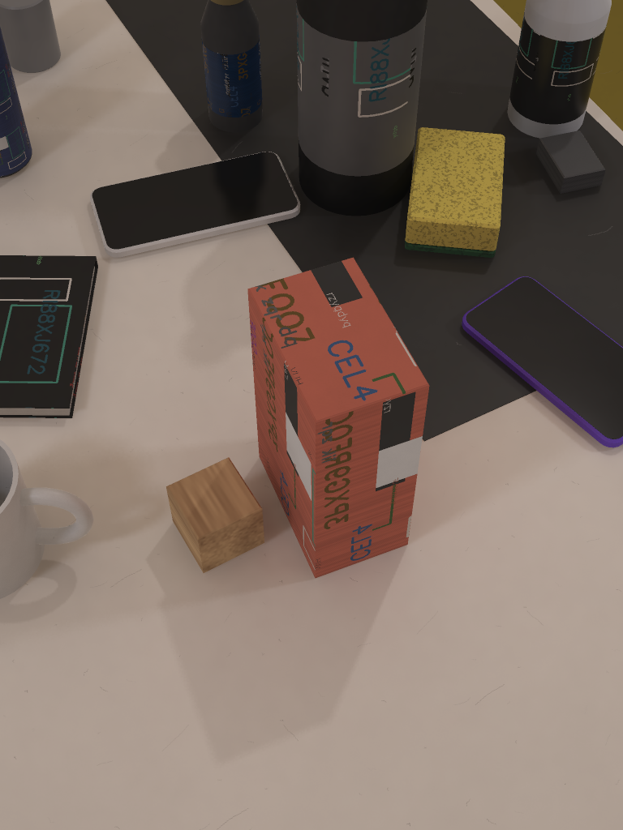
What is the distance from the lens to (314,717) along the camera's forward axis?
62.5 cm

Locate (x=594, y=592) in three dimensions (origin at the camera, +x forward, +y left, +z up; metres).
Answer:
(0.670, -0.169, -0.106)

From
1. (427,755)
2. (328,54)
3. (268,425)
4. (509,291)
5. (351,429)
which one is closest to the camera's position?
(351,429)

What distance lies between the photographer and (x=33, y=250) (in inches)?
33.01

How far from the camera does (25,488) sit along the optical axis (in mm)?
648

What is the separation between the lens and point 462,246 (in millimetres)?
825

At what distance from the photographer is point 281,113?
3.051 feet

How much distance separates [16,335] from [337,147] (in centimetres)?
26.3

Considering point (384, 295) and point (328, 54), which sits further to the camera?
point (384, 295)

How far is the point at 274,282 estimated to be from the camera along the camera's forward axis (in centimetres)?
60.0

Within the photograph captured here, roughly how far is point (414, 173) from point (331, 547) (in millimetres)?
325

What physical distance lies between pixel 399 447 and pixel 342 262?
0.105 meters

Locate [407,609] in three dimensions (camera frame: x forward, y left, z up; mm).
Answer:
(664, -57, -115)

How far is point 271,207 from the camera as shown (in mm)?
852

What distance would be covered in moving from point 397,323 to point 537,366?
0.338 feet

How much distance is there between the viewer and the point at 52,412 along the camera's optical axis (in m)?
0.745

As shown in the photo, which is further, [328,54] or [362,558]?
[328,54]

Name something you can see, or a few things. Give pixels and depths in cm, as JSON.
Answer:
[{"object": "phone", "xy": [555, 354], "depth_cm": 76.7}]
